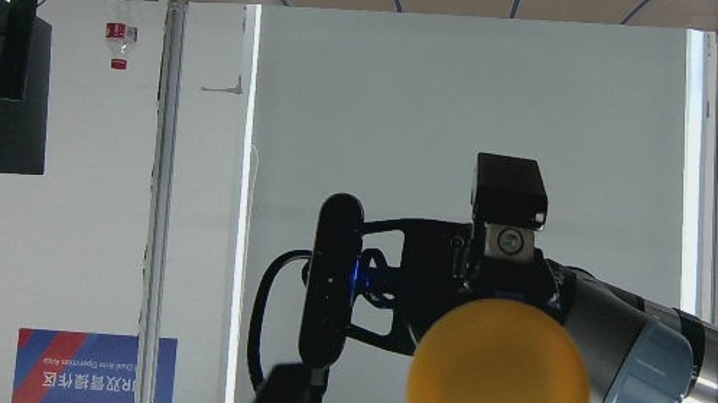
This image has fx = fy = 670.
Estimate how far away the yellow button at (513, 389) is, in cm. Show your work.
Real size ~ 5.8 cm
Edges: (408, 389), (588, 389)
Size in pixels = 588 - 408 = 180 px
Depth = focal length * real size / size in pixels = 670 * 5.8 / 180 = 21.6 cm
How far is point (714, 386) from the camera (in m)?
0.50
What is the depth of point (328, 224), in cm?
35.8
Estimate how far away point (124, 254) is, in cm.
241.2
